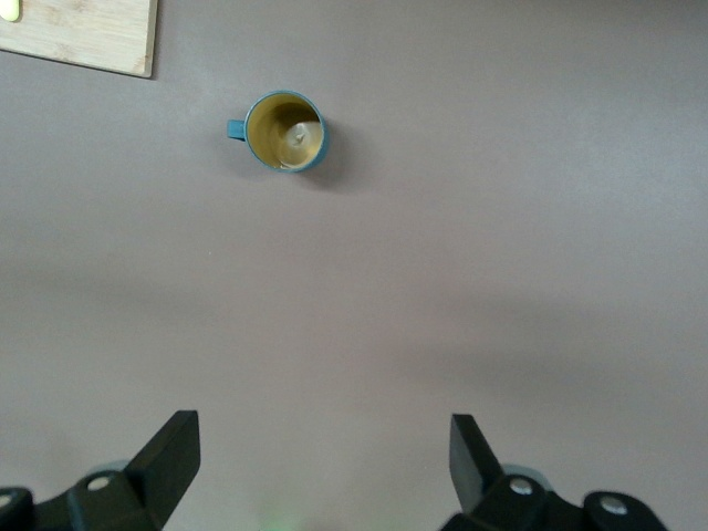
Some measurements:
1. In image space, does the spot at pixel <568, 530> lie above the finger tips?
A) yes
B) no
B
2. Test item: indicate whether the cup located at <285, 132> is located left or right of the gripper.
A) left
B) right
A
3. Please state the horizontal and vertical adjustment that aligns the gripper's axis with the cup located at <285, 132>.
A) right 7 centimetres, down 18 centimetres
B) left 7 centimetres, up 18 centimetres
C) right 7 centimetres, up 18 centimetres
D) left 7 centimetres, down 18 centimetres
B
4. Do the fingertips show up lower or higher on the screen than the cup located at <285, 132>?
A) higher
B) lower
B
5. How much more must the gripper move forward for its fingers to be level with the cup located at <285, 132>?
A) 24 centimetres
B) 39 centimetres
B
